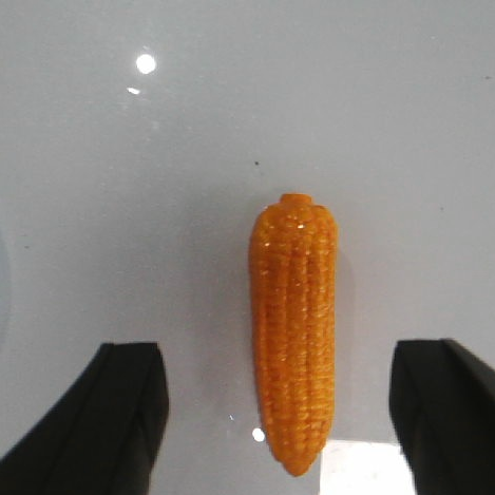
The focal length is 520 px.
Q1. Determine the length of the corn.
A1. 5 inches

